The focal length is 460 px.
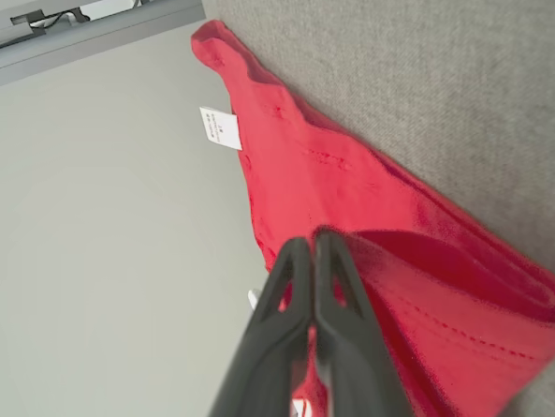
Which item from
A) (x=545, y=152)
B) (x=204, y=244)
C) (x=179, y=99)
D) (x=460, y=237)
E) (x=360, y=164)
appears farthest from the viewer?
(x=204, y=244)

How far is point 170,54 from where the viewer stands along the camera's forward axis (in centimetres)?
59.8

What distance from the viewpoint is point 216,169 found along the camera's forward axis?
2.314 ft

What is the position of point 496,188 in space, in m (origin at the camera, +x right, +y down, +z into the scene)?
(0.051, -0.005, 0.105)

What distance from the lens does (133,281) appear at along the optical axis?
75.5 cm

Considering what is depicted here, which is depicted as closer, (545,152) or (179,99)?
(545,152)

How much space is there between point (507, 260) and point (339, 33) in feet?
0.285

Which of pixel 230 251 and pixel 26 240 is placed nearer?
pixel 26 240

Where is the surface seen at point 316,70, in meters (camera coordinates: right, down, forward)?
(0.015, -0.051, 0.172)

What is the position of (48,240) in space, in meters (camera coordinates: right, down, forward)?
(-0.319, 0.045, 0.666)

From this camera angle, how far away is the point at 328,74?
0.538ft

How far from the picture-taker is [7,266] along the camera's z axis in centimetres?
66.2

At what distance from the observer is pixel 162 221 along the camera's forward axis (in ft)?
2.354

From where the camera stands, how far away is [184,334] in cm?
83.9

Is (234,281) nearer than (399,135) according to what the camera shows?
No

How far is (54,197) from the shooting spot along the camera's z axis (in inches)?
25.14

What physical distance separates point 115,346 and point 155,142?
1.162 feet

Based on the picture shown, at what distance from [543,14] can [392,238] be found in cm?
6.6

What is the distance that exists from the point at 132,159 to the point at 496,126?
0.607m

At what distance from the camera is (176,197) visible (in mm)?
705

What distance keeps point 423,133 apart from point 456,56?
0.026 metres

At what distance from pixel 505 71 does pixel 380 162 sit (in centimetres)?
5.6

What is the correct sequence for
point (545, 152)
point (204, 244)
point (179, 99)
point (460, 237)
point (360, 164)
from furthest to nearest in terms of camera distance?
point (204, 244), point (179, 99), point (360, 164), point (460, 237), point (545, 152)
